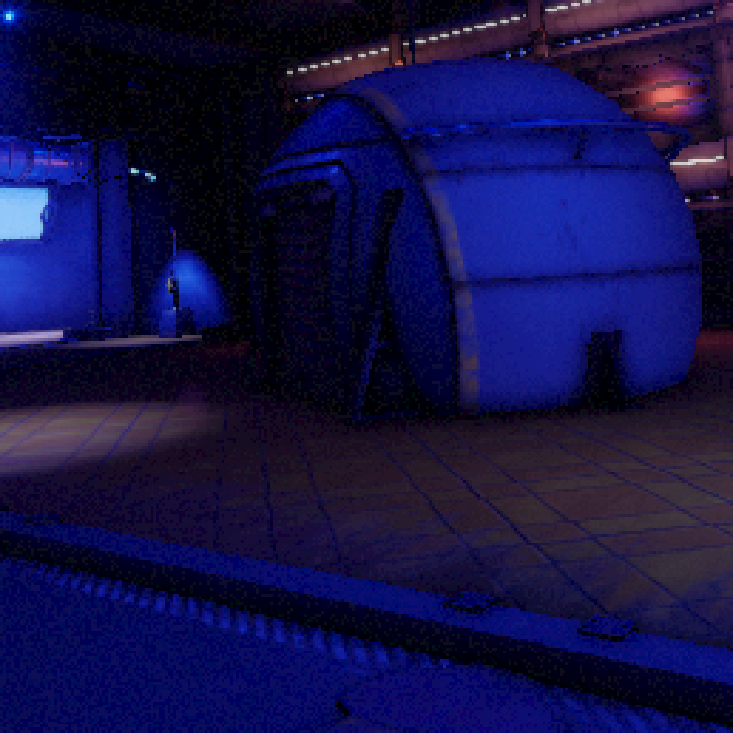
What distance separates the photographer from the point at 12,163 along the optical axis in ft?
133

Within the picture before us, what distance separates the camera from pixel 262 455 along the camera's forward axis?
412 inches

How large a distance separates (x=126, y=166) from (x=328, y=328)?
2416 centimetres

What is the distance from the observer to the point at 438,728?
4466mm

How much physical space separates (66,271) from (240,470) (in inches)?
1615

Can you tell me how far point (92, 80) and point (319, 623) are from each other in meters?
26.6

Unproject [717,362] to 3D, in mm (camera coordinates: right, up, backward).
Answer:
(6117, 225, -16169)

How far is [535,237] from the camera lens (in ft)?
38.6

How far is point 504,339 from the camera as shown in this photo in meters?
11.9

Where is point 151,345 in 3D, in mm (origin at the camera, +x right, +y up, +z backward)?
(-6923, 958, -29819)

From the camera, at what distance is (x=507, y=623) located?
5270mm

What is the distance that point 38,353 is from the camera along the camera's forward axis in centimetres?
2917

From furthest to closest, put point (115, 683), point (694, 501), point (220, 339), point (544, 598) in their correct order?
point (220, 339)
point (694, 501)
point (544, 598)
point (115, 683)

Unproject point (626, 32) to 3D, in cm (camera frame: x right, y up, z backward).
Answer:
(697, 899, -2299)

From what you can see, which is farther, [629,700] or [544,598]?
[544,598]

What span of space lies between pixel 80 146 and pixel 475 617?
44.1 meters

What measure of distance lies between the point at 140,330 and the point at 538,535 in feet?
101

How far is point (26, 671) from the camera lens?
17.9 feet

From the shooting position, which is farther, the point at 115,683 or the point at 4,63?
the point at 4,63

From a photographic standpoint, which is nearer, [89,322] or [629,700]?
[629,700]

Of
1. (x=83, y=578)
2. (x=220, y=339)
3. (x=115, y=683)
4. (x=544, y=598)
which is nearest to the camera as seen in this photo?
(x=115, y=683)

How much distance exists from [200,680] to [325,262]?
29.7 ft

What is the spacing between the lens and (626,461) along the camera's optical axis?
9.05 metres
